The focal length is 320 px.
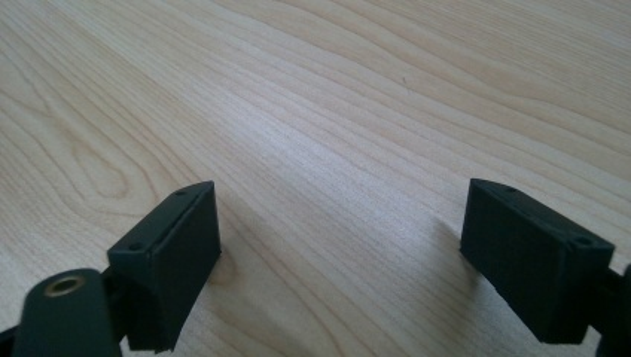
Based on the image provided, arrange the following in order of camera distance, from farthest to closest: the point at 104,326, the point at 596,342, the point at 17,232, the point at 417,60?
the point at 417,60
the point at 17,232
the point at 596,342
the point at 104,326

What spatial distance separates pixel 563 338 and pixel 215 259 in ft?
0.288

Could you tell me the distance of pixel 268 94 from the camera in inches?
5.28

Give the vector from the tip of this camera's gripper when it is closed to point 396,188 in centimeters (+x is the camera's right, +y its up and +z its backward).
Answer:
(2.0, 0.3, -0.1)

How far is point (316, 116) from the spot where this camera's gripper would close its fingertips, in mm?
36

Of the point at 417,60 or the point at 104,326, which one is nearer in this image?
the point at 104,326

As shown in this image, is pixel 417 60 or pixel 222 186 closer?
pixel 222 186

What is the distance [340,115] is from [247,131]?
1.45 inches

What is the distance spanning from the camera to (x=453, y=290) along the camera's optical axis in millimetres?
97

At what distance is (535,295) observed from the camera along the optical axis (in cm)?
6.7

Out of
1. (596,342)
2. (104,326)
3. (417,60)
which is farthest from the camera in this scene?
(417,60)

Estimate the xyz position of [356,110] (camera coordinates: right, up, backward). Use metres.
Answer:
(0.017, 0.027, -0.130)

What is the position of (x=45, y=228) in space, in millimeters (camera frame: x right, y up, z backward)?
(-89, -17, -106)

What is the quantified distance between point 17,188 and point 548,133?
0.197 m

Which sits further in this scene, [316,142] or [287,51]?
[287,51]

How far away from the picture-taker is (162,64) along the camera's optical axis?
0.142 metres

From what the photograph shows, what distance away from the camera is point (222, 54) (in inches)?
5.73

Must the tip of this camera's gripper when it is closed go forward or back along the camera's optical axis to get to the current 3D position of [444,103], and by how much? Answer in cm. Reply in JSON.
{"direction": "forward", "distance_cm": 2.0}

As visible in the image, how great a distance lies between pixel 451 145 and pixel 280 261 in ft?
0.251

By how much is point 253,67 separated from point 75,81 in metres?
0.076

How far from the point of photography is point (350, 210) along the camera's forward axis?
0.110 meters

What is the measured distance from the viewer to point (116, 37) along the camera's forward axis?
0.151 meters

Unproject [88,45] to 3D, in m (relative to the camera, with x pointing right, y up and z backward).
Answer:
(-0.105, 0.061, -0.148)

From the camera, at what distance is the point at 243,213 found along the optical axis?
0.357 ft

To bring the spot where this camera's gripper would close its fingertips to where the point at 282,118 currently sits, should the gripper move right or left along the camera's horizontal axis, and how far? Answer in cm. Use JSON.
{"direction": "left", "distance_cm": 2.2}

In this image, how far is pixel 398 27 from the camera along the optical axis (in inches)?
6.10
